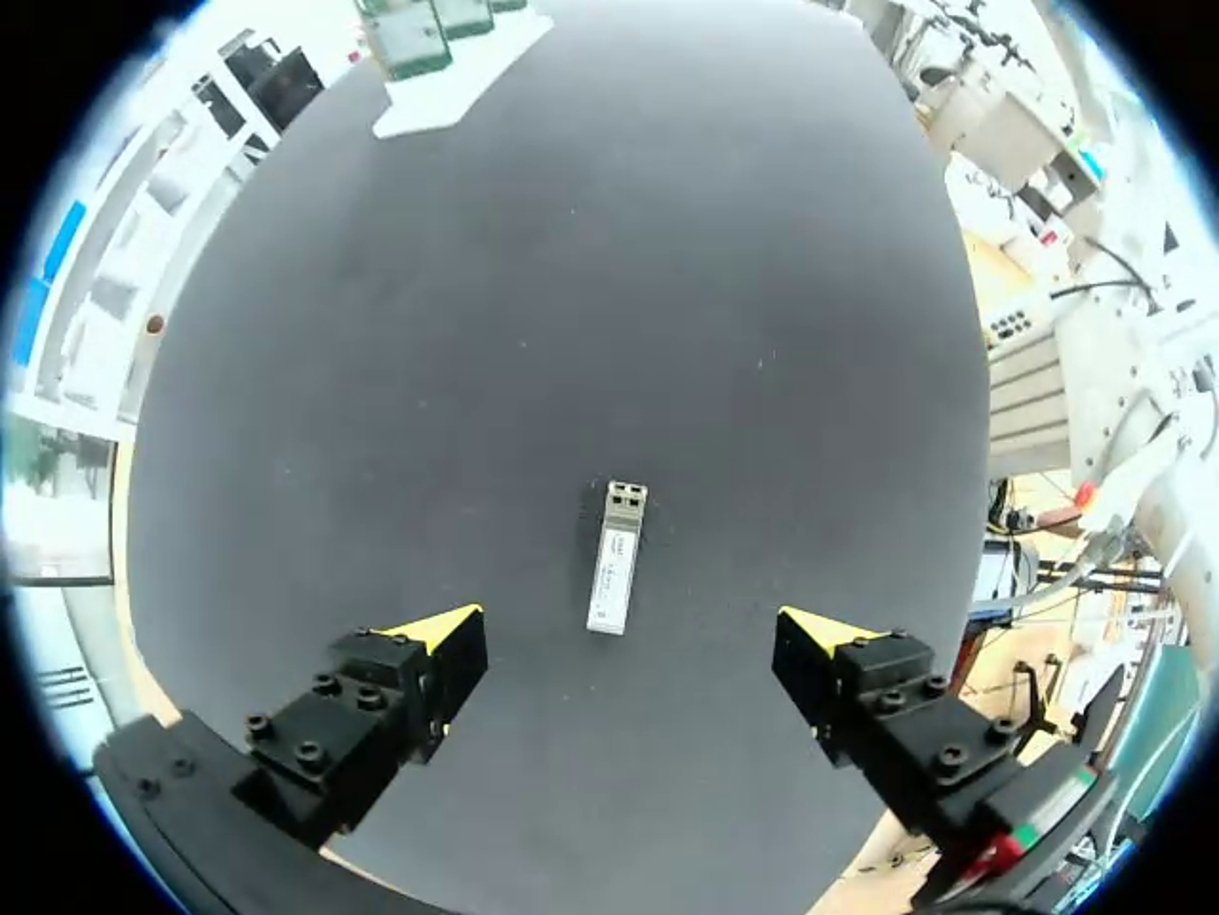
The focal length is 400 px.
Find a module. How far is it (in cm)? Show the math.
Position in the image: (614, 553)
Opposite edges: (604, 631), (628, 483)
Span in the image = √((628 - 604)² + (631 - 483)²) = 150 px
Real span ≈ 5.6 cm
Distance from the camera = focal length × real span / span in the image = 400 × 5.6 / 150 = 14.9 cm
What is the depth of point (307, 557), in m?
0.14
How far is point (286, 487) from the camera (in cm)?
15.0
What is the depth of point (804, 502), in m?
0.15
